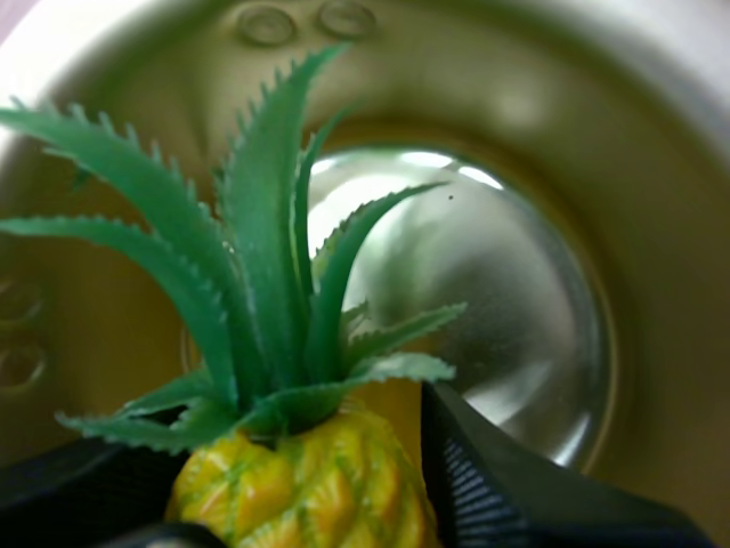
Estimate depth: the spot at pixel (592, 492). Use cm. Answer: 6.2 cm
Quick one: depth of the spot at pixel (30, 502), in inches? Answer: 2.4 in
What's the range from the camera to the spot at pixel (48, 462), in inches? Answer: 2.8 in
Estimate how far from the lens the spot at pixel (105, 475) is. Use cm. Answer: 7.4 cm
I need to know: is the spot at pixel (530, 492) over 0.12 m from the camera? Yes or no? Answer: No
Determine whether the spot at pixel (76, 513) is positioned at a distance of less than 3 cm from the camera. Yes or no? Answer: No
